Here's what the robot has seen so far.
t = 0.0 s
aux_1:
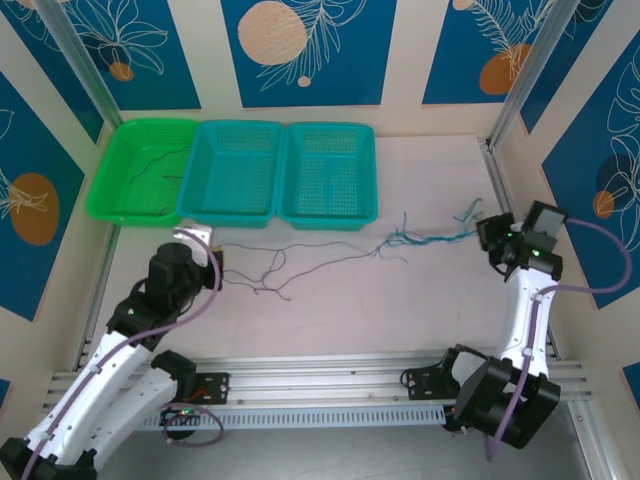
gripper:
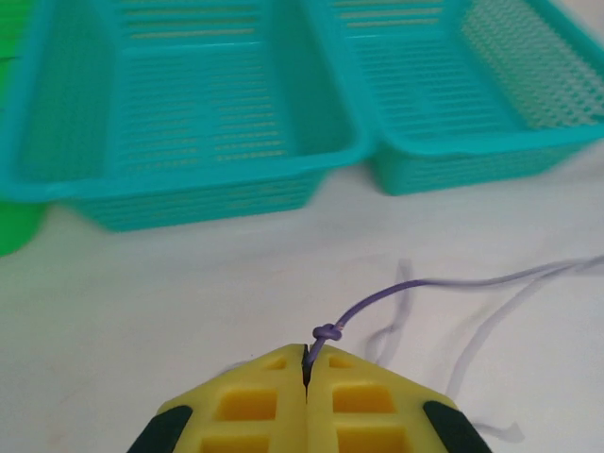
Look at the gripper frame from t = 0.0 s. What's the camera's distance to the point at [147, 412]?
Approx. 25.8 centimetres.
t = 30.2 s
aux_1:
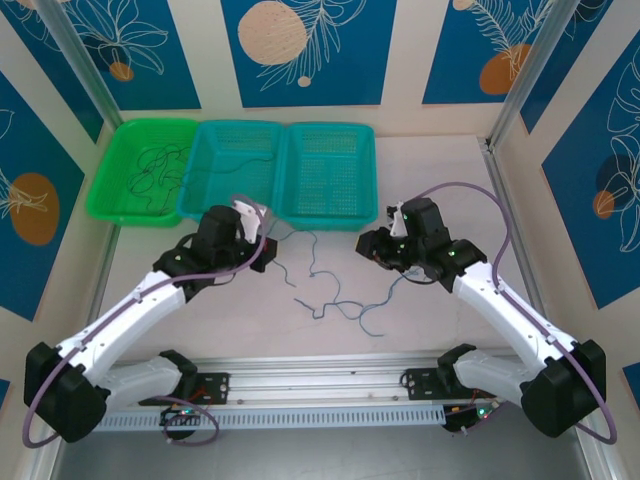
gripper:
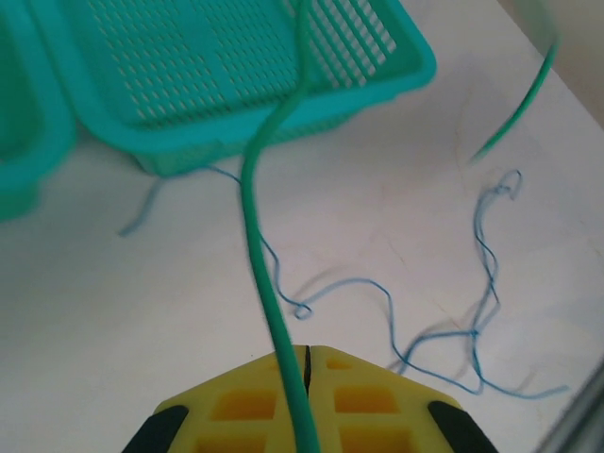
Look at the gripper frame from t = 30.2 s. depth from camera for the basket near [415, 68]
Approx. 29.4 centimetres.
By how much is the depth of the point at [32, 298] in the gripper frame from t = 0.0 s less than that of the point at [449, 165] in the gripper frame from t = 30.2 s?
11.1 centimetres.
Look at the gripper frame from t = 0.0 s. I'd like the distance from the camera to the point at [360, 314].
Approx. 30.5 centimetres.
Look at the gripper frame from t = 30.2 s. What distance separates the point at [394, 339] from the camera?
Approx. 30.8 centimetres.
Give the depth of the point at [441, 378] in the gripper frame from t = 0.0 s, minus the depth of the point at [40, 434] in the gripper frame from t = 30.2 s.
6.8 centimetres.
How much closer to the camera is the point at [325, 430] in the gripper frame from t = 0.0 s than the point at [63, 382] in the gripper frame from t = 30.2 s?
16.8 centimetres.
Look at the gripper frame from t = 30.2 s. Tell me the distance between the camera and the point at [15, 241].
Approx. 24.5 centimetres.
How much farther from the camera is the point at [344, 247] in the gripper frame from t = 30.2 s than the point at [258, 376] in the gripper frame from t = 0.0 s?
25.1 centimetres.
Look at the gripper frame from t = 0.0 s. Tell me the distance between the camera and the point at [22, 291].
Approx. 30.0 centimetres.
